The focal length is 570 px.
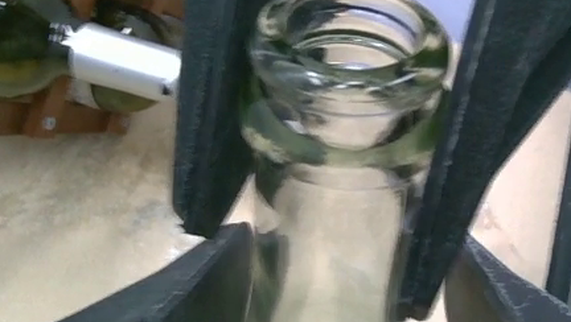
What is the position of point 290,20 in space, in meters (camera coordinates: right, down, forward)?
(0.001, -0.022, 0.088)

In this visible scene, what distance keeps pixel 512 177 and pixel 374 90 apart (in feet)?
1.468

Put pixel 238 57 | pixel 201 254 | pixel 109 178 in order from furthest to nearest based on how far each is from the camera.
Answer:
pixel 109 178 → pixel 201 254 → pixel 238 57

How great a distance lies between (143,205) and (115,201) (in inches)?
0.74

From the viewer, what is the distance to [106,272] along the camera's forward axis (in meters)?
0.388

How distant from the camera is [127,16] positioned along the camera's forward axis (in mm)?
394

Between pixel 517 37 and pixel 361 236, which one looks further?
pixel 361 236

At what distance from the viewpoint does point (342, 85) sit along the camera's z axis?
0.245ft

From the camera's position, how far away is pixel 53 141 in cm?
45.6

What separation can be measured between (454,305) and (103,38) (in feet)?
0.749

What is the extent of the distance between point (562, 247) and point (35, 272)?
0.381 meters

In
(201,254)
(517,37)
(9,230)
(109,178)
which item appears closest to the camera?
(517,37)

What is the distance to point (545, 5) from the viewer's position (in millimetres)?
67

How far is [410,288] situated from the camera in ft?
0.277

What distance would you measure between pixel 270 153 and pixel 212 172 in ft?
0.035

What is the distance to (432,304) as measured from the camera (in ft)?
0.281

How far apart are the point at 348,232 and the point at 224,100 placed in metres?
0.029

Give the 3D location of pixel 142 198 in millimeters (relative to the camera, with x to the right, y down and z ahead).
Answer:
(-100, 27, 429)

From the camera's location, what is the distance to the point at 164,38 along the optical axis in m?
0.401

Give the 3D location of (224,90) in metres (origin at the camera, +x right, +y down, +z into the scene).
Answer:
(-0.009, -0.011, 0.088)

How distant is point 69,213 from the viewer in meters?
0.416

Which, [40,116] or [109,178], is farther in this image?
[109,178]

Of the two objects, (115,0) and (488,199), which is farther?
(488,199)
